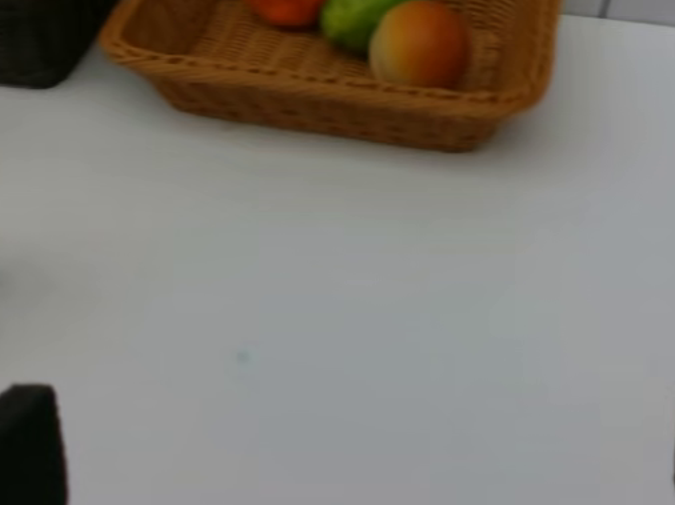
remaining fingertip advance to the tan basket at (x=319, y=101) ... 16.3 inches.
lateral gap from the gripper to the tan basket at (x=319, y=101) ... Left by 0.7 inches.
